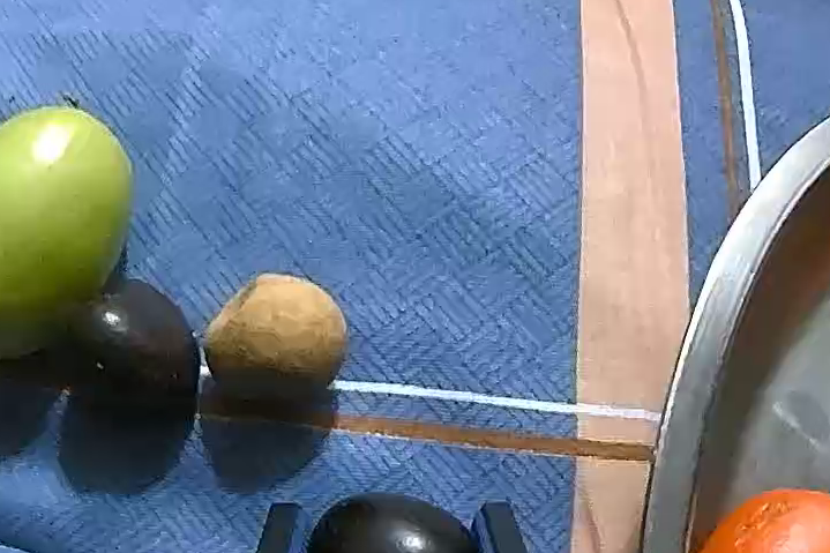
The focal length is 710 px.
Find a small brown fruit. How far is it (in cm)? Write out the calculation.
Location: (276, 341)
Edge pixels: (204, 335), (346, 335)
Apparent size = 346 - 204 = 142 px
Real size ≈ 2.6 cm
Distance from the camera = focal length * real size / apparent size = 710 * 2.6 / 142 = 13.0 cm
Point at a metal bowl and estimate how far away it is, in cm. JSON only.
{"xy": [732, 289], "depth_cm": 11.2}
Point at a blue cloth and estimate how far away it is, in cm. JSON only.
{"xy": [339, 35], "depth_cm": 15.9}
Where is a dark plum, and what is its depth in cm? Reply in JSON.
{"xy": [137, 341], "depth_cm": 11.8}
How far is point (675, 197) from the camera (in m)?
0.149
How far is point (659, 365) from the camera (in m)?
0.140
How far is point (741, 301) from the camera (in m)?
0.112
